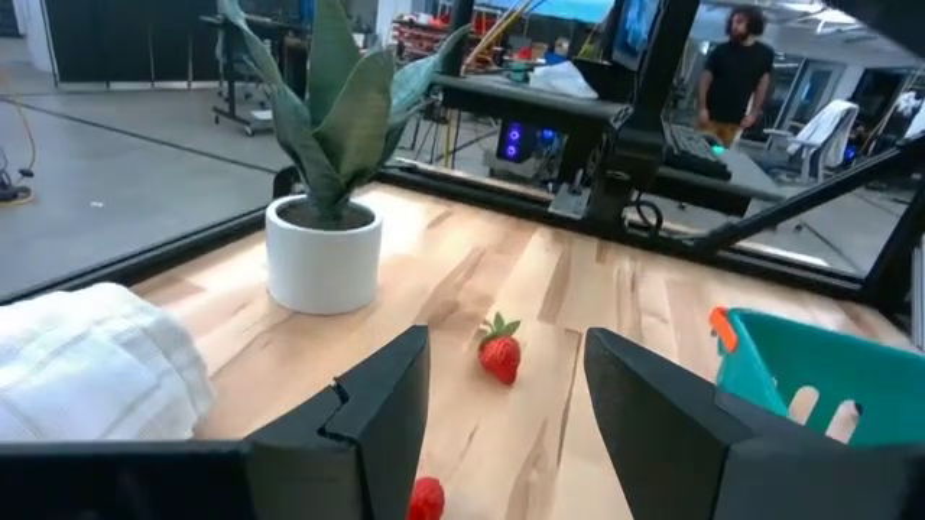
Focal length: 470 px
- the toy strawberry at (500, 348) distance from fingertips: 28.5 cm
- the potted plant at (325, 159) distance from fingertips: 31.8 cm
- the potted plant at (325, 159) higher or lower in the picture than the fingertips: higher
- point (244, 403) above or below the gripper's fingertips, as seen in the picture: below
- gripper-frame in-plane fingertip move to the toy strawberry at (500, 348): 1.6 cm to the right, then 14.4 cm down
